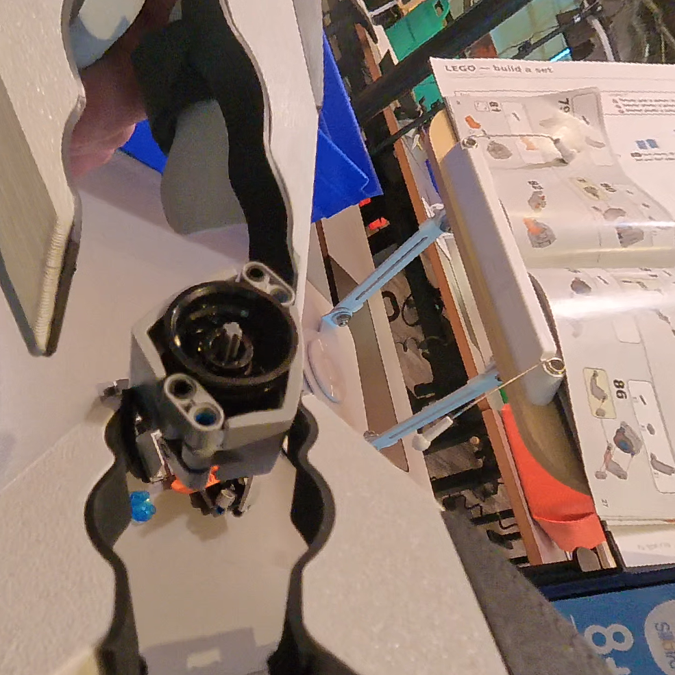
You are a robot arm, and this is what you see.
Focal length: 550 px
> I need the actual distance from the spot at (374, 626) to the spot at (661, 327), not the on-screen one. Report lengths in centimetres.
40.4 centimetres
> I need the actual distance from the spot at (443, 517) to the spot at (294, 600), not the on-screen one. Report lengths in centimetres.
3.2 centimetres
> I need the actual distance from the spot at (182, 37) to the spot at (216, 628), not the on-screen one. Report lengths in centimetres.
25.1 centimetres
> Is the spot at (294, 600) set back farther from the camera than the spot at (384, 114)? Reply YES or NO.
NO
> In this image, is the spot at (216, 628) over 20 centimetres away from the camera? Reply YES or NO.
YES
